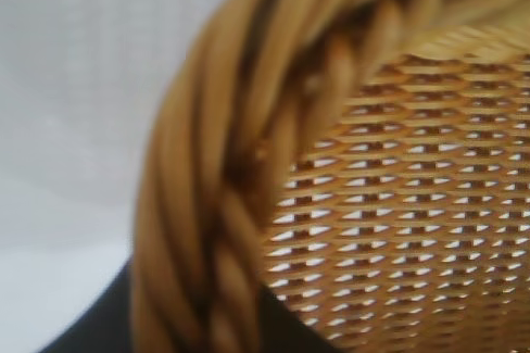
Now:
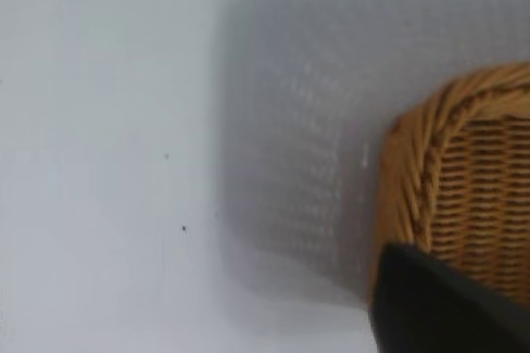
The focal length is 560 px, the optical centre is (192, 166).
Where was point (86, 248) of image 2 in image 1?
out of view
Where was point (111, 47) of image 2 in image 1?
out of view
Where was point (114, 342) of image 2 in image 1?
out of view
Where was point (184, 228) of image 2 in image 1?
out of view
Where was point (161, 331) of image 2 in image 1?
out of view
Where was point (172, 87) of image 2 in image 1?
out of view
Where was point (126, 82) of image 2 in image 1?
out of view
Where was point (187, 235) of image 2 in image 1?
out of view
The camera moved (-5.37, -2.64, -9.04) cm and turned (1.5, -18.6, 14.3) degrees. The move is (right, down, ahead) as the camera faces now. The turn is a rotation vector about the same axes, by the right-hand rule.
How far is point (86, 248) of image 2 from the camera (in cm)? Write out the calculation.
Same point in image 1: out of view, so can't triangulate
Depth ≈ 30.5 cm
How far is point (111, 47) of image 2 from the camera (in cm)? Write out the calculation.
Same point in image 1: out of view, so can't triangulate
Depth ≈ 28.4 cm
